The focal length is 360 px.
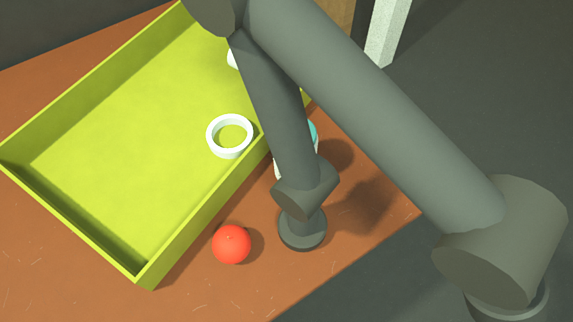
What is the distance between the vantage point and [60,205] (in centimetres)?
70.1

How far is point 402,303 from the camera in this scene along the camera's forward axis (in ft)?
4.860

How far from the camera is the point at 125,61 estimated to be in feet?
2.712

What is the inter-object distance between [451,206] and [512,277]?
2.22 inches

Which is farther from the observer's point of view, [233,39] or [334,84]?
[233,39]

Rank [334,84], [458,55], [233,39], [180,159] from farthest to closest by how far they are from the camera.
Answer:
[458,55] > [180,159] > [233,39] > [334,84]

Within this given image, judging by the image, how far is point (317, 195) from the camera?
1.579 feet

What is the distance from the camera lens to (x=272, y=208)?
0.695 metres

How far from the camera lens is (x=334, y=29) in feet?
0.853

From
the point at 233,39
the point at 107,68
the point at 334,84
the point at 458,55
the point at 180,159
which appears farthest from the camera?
the point at 458,55

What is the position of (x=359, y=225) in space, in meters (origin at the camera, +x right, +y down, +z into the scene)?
(0.135, 0.120, 0.676)

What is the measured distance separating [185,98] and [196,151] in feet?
0.483

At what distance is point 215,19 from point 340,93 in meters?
0.113

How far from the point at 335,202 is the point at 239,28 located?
18.45 inches

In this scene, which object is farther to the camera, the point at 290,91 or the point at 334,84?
the point at 290,91

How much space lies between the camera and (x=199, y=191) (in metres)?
0.711

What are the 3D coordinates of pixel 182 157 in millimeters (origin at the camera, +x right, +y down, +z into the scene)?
(-214, -7, 749)

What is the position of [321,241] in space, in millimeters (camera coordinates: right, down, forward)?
(63, 142, 643)

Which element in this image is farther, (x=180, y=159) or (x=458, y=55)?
(x=458, y=55)

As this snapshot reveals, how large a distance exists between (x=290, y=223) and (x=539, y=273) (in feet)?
1.288

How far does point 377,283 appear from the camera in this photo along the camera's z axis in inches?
59.80

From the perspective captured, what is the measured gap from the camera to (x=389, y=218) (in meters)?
0.682

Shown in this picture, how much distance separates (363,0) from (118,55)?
1.982 metres
